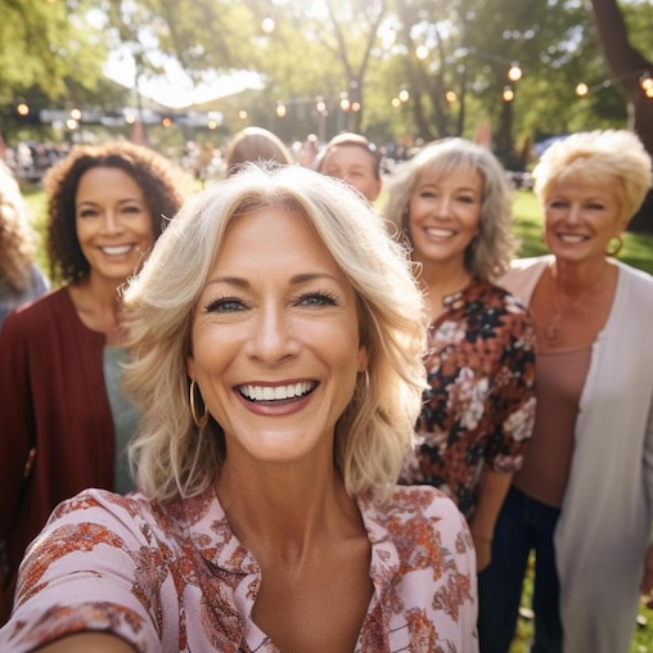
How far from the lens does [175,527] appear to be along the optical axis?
1435mm

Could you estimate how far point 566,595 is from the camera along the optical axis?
261cm

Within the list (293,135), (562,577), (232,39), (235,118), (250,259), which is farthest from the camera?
(293,135)

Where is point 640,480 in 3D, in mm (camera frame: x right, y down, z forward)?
(1460, 717, 2504)

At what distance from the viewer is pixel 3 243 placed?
2874mm

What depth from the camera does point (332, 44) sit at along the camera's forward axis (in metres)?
24.1

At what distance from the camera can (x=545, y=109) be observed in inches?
1449

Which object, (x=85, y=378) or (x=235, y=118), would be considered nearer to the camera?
(x=85, y=378)

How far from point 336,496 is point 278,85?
43539 mm

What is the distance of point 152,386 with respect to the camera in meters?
1.65

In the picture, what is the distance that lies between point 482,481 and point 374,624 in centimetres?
127

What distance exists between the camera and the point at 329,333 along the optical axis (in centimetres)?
147

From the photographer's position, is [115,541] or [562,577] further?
[562,577]

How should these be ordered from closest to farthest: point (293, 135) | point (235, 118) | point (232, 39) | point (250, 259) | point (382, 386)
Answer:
point (250, 259), point (382, 386), point (232, 39), point (235, 118), point (293, 135)

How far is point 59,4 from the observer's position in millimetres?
13157

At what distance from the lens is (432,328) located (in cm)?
244

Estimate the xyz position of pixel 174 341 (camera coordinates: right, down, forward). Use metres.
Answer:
(-0.46, 0.05, 1.57)

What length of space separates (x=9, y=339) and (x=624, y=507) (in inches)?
111

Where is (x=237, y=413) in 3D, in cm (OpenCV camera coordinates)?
(-25, 24, 145)

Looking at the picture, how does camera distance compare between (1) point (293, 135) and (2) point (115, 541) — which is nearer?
(2) point (115, 541)

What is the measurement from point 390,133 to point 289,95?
32.4 m

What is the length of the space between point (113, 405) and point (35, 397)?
30cm

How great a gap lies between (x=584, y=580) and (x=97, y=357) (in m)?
2.47
